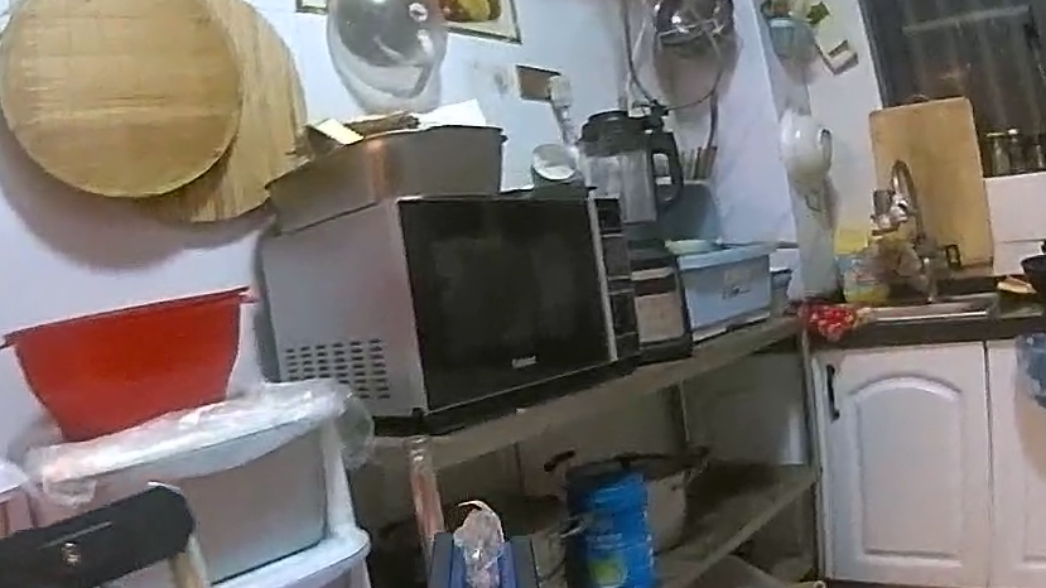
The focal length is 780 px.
For the microwave at (x=448, y=312) to end up at the red bowl at (x=111, y=369), does it shift right or left?
Answer: left
From this view, does the microwave at (x=448, y=312) appear wider than 500 millimeters? Write 1 for yes and 0 for no.
Answer: 0
